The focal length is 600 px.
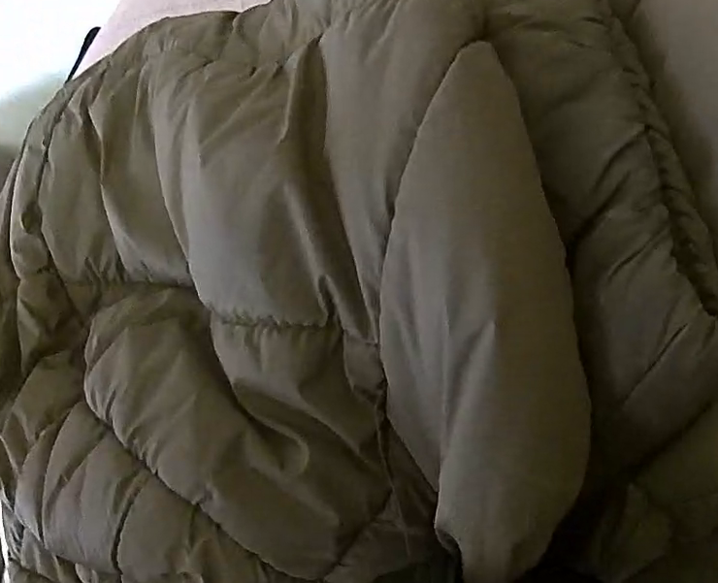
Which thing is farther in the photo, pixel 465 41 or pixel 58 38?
pixel 58 38

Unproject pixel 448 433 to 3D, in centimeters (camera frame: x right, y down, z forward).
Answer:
(1.4, 2.3, 9.5)

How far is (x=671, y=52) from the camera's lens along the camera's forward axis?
0.101 meters

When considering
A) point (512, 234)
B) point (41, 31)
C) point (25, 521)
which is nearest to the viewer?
point (512, 234)

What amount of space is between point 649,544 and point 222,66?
0.509ft

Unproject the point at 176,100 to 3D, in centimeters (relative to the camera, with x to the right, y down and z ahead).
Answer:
(-5.4, -5.5, 16.1)

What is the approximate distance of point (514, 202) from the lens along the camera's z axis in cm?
9.5

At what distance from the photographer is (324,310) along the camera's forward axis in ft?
0.393

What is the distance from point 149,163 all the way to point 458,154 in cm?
10.6

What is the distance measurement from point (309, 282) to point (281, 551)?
53 millimetres

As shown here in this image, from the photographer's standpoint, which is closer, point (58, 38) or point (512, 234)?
point (512, 234)

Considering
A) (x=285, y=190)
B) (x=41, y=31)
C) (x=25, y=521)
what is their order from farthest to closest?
(x=41, y=31)
(x=25, y=521)
(x=285, y=190)

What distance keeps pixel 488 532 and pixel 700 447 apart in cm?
3.8

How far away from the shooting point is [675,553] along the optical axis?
0.281 ft

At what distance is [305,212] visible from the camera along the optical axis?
11.8 centimetres

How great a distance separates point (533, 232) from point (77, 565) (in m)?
0.156

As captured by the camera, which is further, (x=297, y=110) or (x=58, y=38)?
(x=58, y=38)

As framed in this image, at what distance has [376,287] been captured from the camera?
110 millimetres

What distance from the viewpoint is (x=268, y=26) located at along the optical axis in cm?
15.4

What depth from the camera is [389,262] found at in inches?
4.12

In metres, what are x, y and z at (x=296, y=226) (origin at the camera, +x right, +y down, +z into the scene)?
(-0.013, -0.013, 0.120)

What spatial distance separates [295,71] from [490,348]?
82 millimetres

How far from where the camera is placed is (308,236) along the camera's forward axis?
11.8 cm
